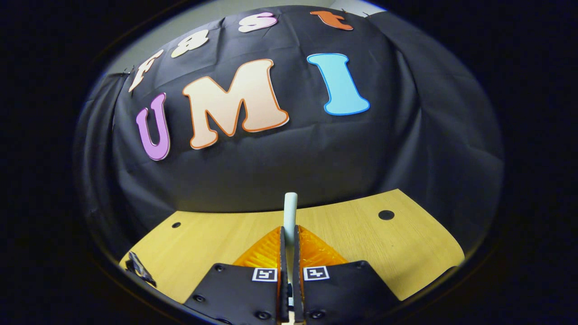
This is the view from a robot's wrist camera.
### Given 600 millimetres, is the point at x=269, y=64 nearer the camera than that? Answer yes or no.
yes

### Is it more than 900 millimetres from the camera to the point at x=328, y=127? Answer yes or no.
no

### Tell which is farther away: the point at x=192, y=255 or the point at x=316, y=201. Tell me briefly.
That would be the point at x=316, y=201.

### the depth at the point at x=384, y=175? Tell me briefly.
Its depth is about 492 millimetres.

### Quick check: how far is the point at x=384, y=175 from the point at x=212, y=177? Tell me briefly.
I'd say 672 millimetres.

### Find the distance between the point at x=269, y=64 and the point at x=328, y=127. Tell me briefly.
The distance is about 324 millimetres.

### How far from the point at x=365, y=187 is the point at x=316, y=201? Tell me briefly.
That's roughly 205 millimetres.

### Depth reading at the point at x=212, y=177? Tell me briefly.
Around 481 millimetres.

